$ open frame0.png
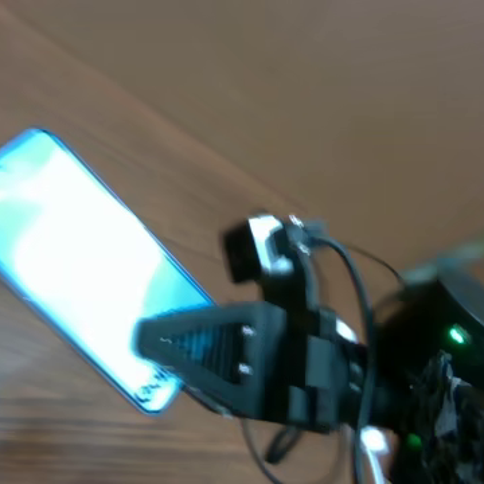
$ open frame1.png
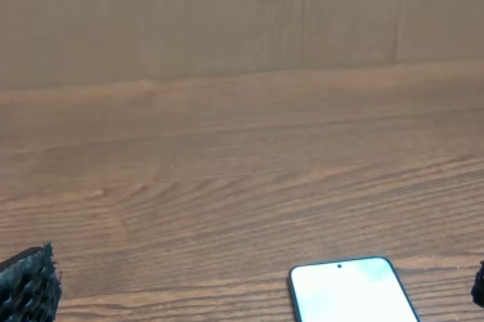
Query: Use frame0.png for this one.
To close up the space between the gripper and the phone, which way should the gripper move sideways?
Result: left
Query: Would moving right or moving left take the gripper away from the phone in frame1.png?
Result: left
